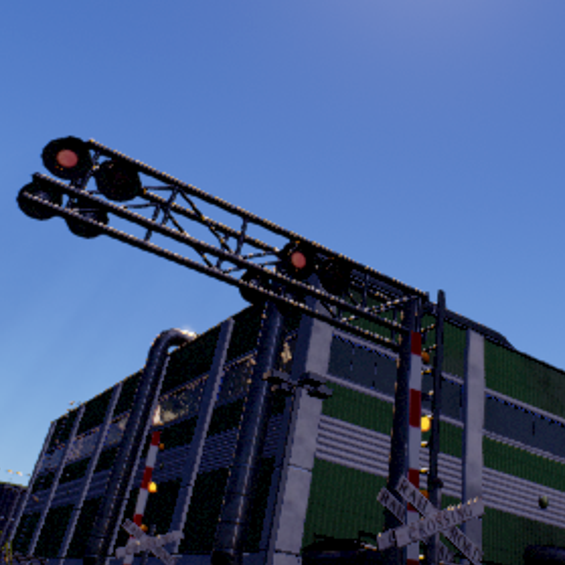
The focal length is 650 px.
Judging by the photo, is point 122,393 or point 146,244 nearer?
point 146,244

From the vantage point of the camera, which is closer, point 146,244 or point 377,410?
point 146,244

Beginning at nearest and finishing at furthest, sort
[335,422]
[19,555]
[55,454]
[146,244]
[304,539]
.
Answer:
[146,244], [304,539], [335,422], [19,555], [55,454]

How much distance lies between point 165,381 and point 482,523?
61.9 ft

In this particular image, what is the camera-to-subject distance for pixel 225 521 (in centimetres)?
2237

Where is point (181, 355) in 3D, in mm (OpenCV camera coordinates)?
(-5197, 4048, 37478)

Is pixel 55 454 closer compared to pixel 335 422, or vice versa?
pixel 335 422

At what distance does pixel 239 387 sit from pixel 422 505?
19.1 meters

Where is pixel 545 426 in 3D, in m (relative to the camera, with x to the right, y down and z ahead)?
(12.41, 6.87, 30.13)

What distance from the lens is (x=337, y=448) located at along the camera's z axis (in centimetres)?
2410

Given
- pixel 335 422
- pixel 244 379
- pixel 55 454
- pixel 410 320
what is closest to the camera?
pixel 410 320

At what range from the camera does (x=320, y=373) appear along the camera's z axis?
80.1 ft

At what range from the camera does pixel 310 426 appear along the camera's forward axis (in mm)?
23576

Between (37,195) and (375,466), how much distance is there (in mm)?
17395

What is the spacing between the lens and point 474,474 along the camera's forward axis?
2664 centimetres

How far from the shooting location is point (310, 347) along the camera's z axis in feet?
80.5

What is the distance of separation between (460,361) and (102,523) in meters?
18.4

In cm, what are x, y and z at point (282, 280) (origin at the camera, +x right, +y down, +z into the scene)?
(8, 2, 1181)

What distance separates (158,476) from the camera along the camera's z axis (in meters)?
33.3

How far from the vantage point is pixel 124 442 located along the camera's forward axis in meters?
35.2

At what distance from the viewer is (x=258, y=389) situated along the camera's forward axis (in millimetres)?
24134

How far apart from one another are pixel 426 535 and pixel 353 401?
14.6 metres

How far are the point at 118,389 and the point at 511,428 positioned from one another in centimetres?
2629
